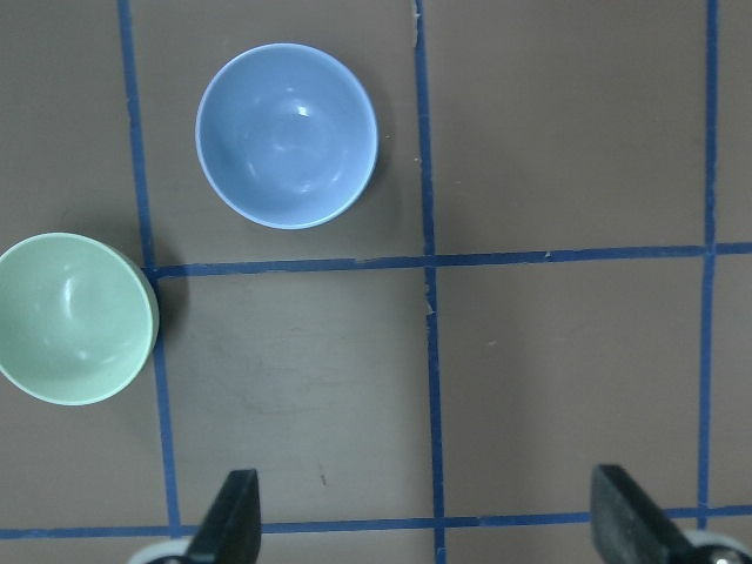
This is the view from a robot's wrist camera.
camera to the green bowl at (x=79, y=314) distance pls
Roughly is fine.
approximately 467mm
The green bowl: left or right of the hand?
left
